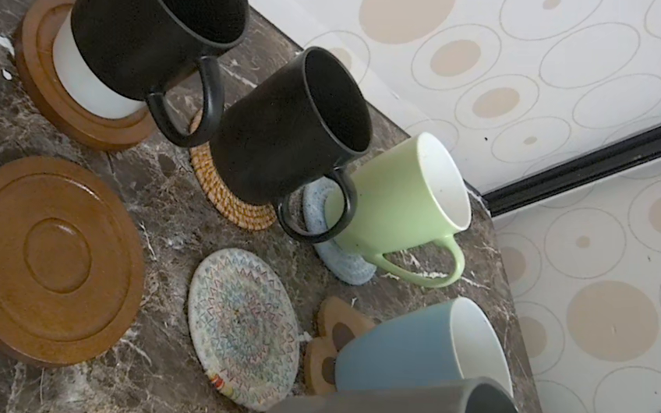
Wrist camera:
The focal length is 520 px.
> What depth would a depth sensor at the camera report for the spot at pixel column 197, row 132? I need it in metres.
About 0.290 metres.
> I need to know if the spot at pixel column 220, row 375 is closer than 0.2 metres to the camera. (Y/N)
N
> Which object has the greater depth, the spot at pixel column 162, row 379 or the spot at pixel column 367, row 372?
The spot at pixel column 367, row 372 sits farther back.
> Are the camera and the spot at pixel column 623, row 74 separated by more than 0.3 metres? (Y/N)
Y
